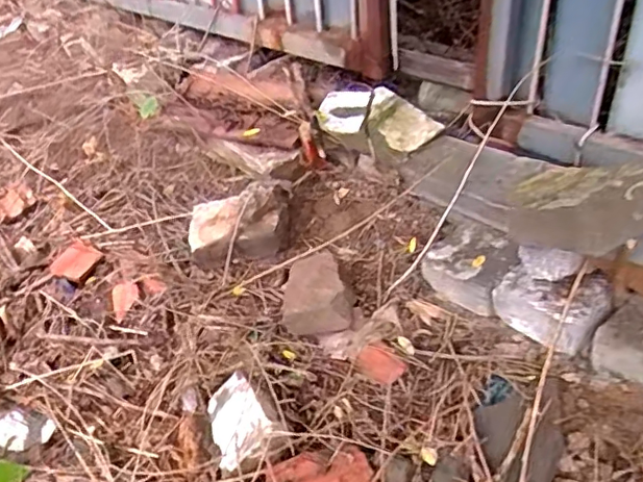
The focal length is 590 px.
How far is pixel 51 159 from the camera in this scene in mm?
1357

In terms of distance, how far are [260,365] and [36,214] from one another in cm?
70.7

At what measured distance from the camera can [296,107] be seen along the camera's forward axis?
1.099 m

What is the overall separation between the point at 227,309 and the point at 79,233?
404mm

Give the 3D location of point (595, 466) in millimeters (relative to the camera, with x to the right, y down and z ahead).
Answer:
(300, 249, 679)

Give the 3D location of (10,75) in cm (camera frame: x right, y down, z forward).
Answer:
(-98.3, -52.6, 177.8)

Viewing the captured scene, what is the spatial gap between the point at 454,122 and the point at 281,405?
56.4 cm

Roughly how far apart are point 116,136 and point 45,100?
0.425 metres

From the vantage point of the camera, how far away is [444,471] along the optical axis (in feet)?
2.307

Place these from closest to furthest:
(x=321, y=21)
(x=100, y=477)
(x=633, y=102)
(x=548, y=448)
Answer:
(x=548, y=448) < (x=100, y=477) < (x=633, y=102) < (x=321, y=21)

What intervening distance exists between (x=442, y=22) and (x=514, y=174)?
2.104ft

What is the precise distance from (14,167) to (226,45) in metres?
0.627

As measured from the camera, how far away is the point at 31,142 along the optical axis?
1366 millimetres

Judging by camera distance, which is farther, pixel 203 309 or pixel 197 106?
pixel 197 106

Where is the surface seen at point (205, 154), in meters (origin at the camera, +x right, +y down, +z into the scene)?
(-0.244, -0.183, 1.224)

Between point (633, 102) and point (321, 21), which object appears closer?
point (633, 102)

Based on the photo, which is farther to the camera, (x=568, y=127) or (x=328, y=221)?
(x=328, y=221)

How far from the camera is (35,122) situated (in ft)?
4.777

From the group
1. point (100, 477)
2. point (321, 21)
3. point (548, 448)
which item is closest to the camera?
point (548, 448)

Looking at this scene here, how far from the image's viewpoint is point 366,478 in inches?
26.91

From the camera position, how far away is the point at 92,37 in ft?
5.726

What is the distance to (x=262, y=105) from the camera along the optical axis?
1.166m

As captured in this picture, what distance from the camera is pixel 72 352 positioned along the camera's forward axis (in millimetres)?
944
